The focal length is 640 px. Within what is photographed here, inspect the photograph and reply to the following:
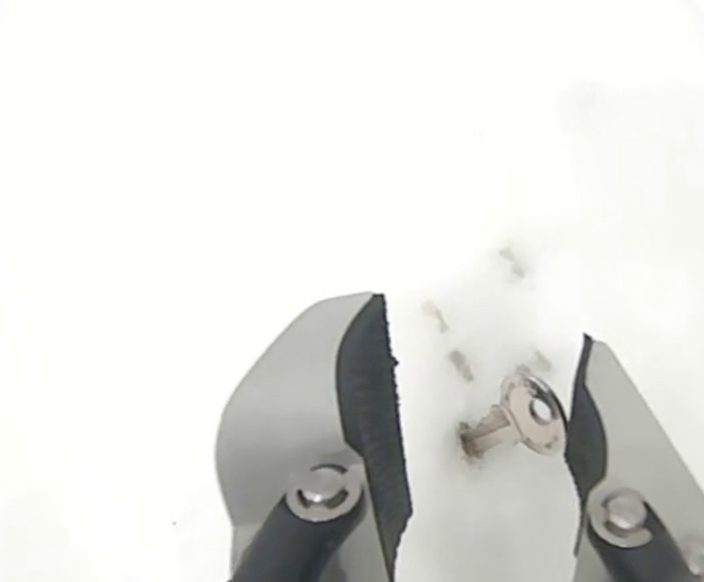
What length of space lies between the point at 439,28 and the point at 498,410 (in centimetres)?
10.6

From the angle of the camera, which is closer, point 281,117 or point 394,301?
point 394,301

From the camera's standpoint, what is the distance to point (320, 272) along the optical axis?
176 mm

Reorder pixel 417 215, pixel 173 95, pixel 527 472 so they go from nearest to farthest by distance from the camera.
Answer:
1. pixel 527 472
2. pixel 417 215
3. pixel 173 95

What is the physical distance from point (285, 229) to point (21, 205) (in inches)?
3.27

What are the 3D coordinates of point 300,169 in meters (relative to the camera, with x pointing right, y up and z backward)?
(-0.013, 0.033, -0.184)

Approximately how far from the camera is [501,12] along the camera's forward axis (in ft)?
0.578

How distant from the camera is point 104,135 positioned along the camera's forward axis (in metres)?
0.206

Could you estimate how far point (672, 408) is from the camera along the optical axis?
0.460 feet

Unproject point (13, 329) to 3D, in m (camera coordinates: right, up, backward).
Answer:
(-0.095, -0.012, -0.203)

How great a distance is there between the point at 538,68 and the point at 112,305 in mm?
134

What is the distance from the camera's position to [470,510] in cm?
15.1

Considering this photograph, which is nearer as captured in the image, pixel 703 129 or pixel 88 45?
pixel 703 129

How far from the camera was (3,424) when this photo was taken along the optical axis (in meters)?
0.198

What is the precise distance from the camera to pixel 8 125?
0.218 metres

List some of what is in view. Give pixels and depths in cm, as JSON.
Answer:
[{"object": "small key", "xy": [519, 418], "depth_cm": 14.7}, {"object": "white table", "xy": [83, 53], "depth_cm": 21.5}]

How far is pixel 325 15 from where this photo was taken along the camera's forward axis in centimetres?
19.2
